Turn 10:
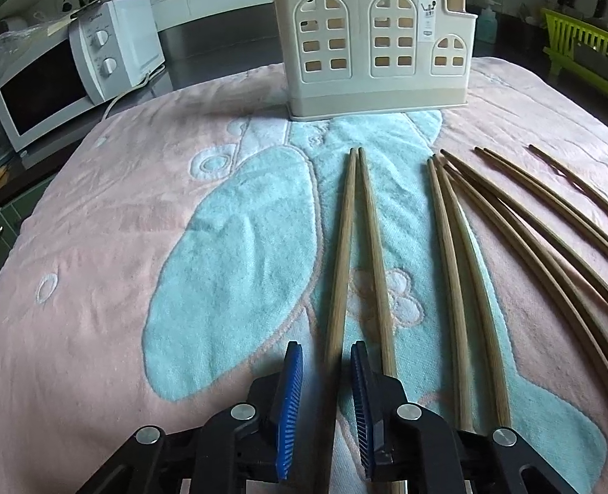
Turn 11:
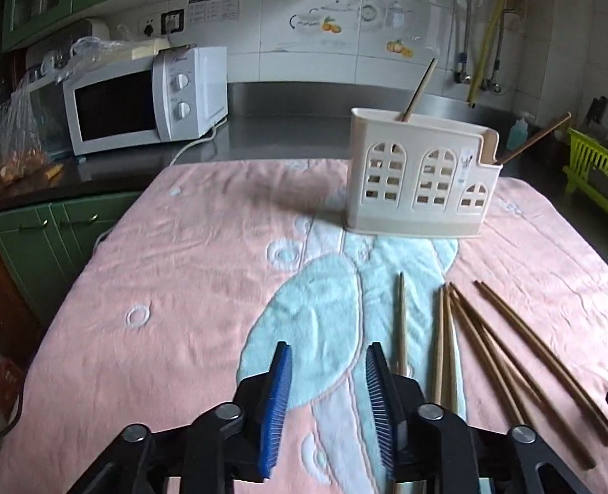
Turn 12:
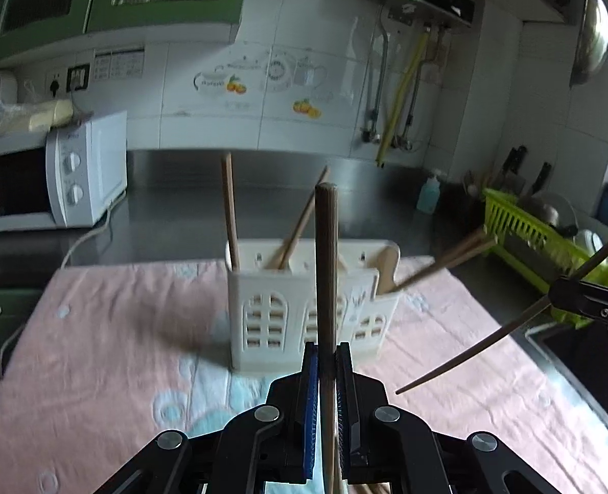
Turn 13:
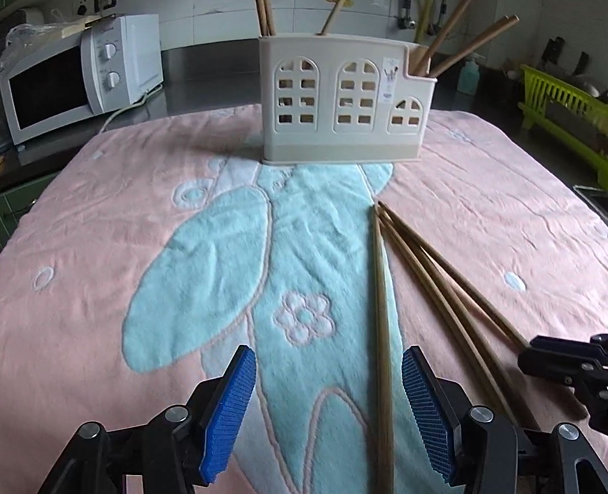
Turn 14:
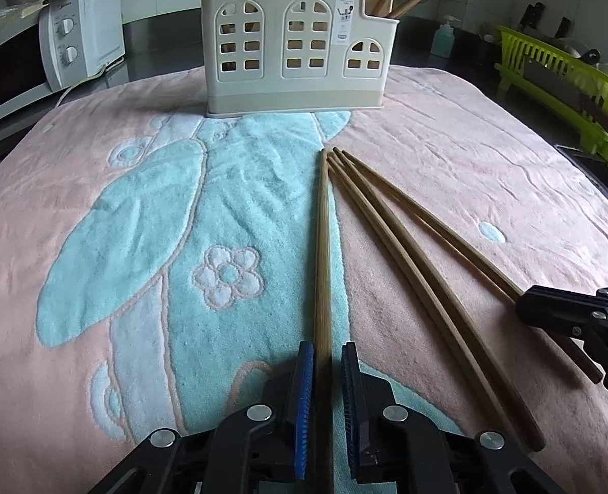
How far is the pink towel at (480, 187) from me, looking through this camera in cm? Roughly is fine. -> 23
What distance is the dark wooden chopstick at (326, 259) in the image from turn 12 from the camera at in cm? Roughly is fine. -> 10
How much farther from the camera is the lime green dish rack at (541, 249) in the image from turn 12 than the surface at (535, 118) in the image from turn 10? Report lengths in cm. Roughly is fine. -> 34
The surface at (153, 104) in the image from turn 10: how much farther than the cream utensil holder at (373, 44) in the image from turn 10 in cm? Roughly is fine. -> 19
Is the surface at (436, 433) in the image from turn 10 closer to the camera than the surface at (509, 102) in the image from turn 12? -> yes
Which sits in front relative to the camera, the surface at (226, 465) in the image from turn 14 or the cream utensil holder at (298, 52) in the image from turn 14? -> surface at (226, 465) in the image from turn 14
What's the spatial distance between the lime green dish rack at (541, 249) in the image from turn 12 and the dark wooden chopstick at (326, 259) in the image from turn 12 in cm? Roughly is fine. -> 76
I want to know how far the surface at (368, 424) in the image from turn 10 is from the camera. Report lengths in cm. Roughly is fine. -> 7
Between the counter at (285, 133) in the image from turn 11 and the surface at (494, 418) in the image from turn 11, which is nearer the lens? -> surface at (494, 418) in the image from turn 11
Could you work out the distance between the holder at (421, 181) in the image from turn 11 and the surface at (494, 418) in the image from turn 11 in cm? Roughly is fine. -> 26
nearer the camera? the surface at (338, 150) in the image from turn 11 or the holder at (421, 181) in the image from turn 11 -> holder at (421, 181) in the image from turn 11
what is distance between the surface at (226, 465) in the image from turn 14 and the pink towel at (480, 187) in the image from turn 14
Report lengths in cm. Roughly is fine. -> 26
